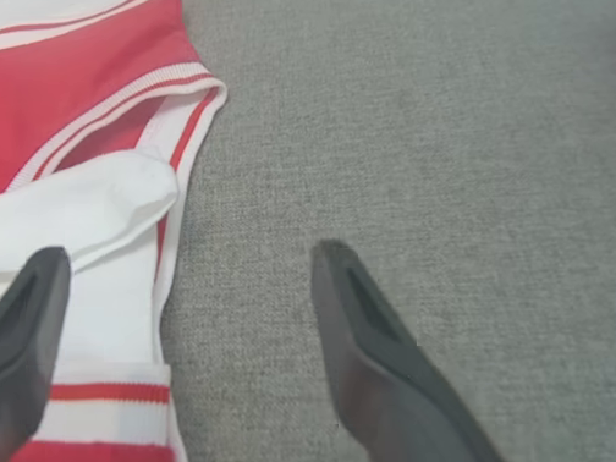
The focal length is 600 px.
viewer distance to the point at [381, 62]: 20.9 cm.
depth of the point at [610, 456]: 13.1 cm.
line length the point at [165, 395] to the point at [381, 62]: 13.4 cm.
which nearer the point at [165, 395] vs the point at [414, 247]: The point at [165, 395].
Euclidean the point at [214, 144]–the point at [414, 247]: 7.2 cm.
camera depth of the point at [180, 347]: 15.1 cm.
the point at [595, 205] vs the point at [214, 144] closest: The point at [595, 205].
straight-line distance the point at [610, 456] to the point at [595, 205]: 6.1 cm.
